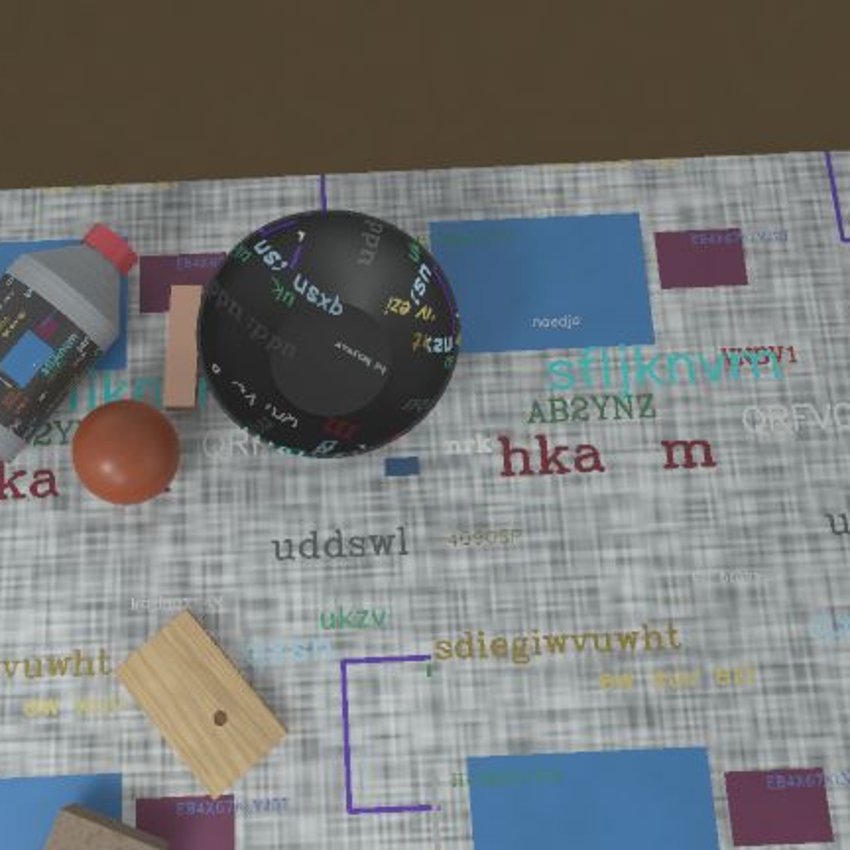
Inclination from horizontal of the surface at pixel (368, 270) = 47°
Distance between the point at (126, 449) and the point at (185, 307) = 107 millimeters
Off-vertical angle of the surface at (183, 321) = 90°
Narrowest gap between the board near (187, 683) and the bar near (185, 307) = 112 millimeters
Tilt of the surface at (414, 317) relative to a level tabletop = 46°
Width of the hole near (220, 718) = 8 millimeters
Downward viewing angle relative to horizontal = 74°
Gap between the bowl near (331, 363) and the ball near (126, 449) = 29 millimeters
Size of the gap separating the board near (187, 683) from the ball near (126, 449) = 61 millimeters
